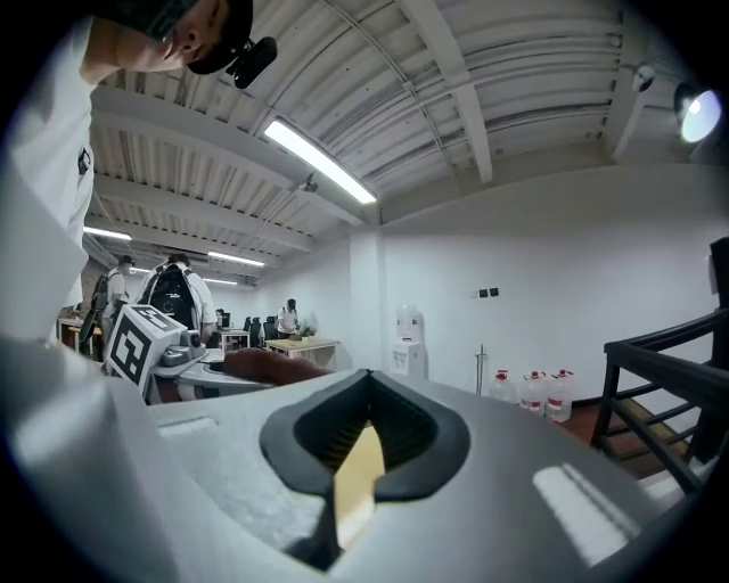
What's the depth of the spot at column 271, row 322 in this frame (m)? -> Its depth is about 4.014 m.
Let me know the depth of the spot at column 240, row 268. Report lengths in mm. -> I'd say 4746 mm.
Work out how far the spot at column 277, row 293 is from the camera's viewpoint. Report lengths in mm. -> Estimated at 4510 mm.
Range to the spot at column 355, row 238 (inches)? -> About 99.5 in from the camera.
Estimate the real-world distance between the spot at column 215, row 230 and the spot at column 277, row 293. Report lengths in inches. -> Approximately 88.6 in.
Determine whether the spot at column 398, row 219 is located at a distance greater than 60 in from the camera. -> Yes.
